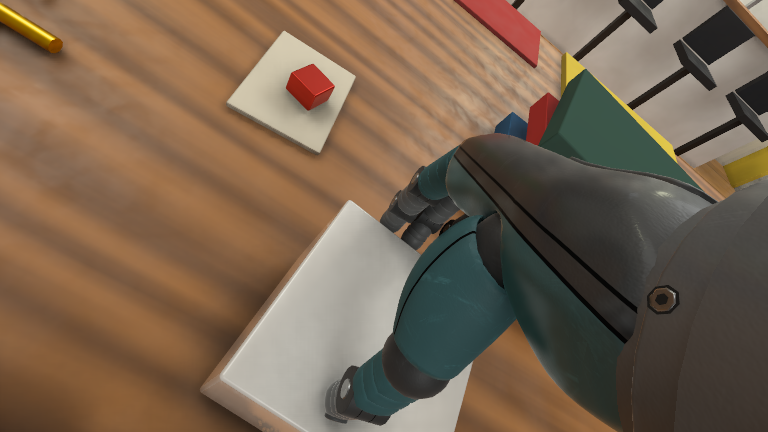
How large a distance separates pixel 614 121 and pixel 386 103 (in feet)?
0.93

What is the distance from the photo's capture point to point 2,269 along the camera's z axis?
0.20 metres

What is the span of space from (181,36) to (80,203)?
181 millimetres

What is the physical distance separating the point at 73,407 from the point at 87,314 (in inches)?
1.89

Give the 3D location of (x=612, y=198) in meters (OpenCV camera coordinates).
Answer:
(0.041, -0.003, 0.064)

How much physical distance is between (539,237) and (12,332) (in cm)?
26.1

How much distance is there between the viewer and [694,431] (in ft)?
0.12

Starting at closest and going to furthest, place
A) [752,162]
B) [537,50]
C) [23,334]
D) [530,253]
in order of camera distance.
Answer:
1. [530,253]
2. [23,334]
3. [537,50]
4. [752,162]

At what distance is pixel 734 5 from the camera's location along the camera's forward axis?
2.65 meters

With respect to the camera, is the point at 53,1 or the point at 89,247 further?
the point at 53,1

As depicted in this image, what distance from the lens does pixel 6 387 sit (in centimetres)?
17.7

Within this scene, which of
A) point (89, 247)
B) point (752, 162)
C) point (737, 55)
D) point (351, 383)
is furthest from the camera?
point (752, 162)

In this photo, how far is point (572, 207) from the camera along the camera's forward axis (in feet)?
0.22

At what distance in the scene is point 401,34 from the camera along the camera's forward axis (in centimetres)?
50.3

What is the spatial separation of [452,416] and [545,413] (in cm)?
21.3

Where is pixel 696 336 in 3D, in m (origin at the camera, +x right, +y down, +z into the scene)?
(0.035, 0.013, 0.039)

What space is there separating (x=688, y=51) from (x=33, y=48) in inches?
140.94

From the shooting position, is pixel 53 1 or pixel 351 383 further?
pixel 53 1

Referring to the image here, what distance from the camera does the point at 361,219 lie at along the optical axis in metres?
0.20

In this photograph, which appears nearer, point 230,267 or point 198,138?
point 230,267

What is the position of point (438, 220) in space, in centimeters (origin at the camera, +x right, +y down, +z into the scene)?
(3.1, 0.3, 20.4)

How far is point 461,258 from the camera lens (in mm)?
88

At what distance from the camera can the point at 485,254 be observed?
87 mm
